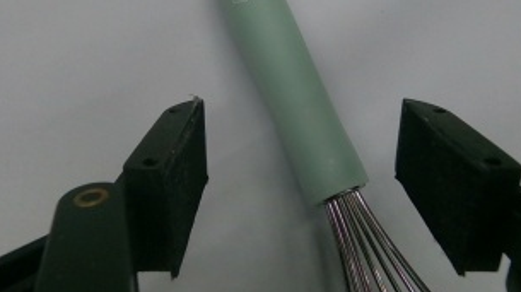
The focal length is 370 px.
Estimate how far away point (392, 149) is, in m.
0.152
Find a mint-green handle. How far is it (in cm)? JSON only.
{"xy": [263, 28], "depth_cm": 14.0}
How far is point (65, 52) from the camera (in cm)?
15.9
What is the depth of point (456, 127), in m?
0.083
